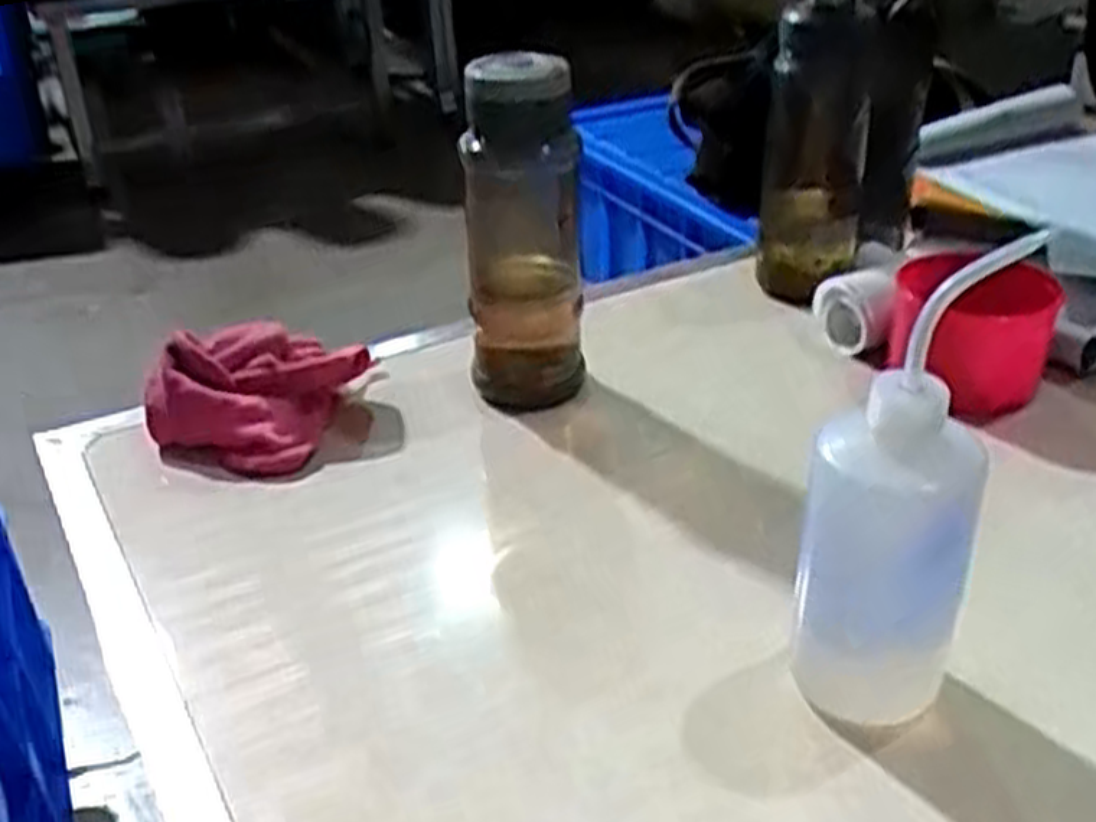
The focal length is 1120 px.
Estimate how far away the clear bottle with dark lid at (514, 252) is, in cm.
72.2
